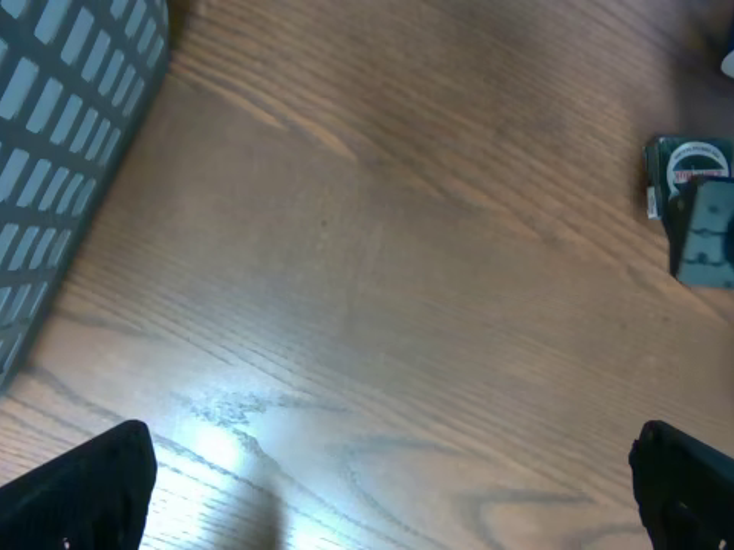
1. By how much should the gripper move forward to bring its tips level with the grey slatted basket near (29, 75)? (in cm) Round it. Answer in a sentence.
In the pointing direction, the distance still to close between the jaws and the grey slatted basket is 16cm.
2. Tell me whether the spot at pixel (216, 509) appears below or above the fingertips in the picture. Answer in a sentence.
In the picture, the spot at pixel (216, 509) is below the fingertips.
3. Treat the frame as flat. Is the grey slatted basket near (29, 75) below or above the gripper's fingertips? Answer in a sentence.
The grey slatted basket near (29, 75) appears above the gripper's fingertips in the frame.
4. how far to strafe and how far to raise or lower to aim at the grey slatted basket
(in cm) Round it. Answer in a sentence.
In the plane normal to the approach direction, the tool must move to align with the grey slatted basket by 16cm left and 6cm up.
